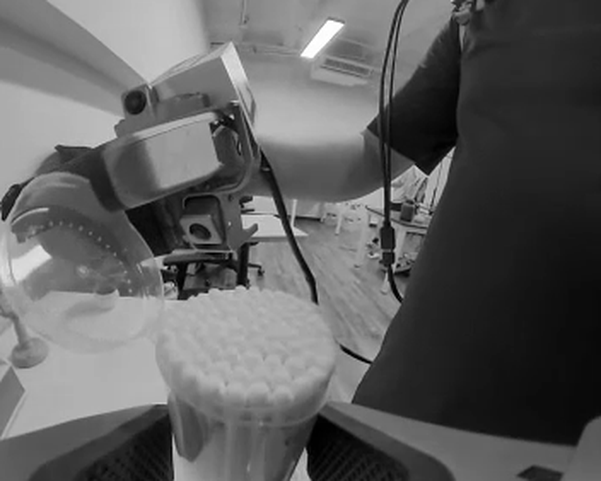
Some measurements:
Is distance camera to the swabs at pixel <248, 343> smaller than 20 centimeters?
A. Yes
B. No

A. Yes

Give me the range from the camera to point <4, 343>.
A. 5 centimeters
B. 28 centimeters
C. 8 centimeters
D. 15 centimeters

B. 28 centimeters

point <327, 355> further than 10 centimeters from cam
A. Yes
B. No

B. No

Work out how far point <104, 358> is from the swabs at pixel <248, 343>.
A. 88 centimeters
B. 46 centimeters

B. 46 centimeters

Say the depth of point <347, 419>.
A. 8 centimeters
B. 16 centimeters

A. 8 centimeters

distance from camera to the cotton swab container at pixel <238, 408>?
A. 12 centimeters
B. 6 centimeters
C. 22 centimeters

B. 6 centimeters

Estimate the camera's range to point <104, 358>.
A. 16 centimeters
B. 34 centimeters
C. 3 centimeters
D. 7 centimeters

B. 34 centimeters

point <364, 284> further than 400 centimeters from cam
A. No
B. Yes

A. No

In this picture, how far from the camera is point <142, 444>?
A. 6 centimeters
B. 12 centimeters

A. 6 centimeters

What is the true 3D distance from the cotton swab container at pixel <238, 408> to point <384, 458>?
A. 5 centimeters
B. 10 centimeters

A. 5 centimeters

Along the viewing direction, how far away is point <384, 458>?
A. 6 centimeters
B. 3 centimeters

A. 6 centimeters

